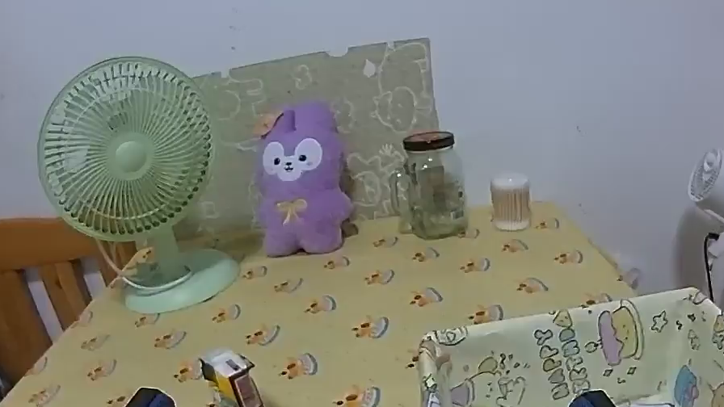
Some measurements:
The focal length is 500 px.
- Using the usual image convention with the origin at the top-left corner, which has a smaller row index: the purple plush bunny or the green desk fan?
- The green desk fan.
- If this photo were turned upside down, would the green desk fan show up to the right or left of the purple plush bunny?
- Right.
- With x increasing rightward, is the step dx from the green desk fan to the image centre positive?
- Yes.
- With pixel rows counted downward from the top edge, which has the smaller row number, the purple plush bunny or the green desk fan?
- The green desk fan.
